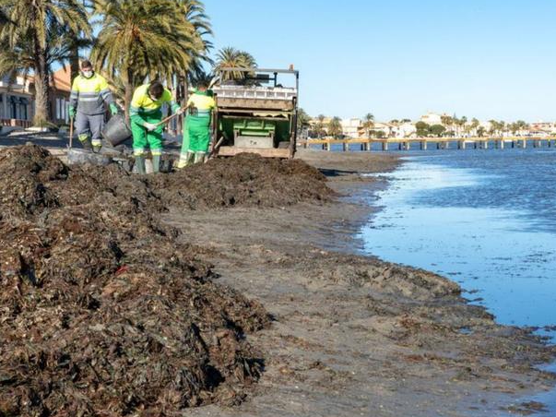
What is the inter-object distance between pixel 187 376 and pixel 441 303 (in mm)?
3642

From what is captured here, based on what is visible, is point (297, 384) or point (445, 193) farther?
point (445, 193)

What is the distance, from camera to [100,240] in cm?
649

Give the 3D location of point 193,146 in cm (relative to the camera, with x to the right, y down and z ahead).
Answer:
(-172, -126, 1857)

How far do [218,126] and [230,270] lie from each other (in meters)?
12.1

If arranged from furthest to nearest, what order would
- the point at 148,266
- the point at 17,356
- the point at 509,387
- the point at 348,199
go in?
the point at 348,199 → the point at 148,266 → the point at 509,387 → the point at 17,356

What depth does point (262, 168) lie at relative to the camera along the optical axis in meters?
18.9

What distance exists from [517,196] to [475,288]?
14.3 m

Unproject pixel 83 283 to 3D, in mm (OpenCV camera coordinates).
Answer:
(-1224, 473, 5767)

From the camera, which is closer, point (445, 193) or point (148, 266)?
point (148, 266)

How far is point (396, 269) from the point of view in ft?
28.6

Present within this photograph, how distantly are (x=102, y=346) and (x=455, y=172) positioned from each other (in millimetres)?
35462

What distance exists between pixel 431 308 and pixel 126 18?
37704mm

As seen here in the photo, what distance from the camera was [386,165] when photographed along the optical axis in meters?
46.8

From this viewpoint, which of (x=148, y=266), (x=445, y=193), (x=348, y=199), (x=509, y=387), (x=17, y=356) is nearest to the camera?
(x=17, y=356)

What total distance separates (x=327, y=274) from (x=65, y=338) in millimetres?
3885

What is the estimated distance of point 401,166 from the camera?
46421 mm

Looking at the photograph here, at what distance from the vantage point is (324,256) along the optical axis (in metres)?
9.75

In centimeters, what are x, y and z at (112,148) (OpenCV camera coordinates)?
(-286, -103, 1589)

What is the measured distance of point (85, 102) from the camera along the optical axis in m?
15.2

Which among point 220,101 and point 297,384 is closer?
point 297,384

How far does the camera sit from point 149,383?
4.54 meters

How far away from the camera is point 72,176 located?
35.2 ft
